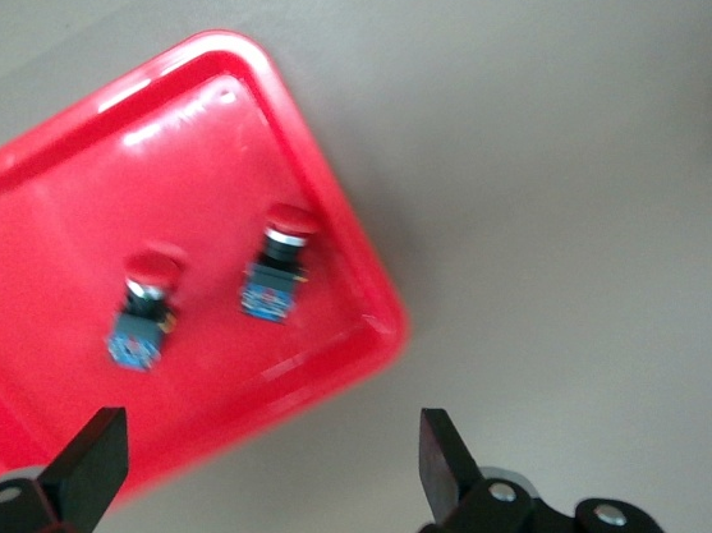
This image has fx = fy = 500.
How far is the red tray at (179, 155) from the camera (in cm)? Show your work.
Real span: about 27.2 cm
Edge pixels: (37, 127), (212, 452)
Apparent span = sqrt((212 - 37)^2 + (452 - 127)^2) = 369 px
Distance from the camera = focal length * real span / apparent span = 500 * 27.2 / 369 = 36.9 cm
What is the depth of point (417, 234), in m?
0.380
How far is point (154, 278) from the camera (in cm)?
35.8
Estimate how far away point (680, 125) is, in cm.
36.7
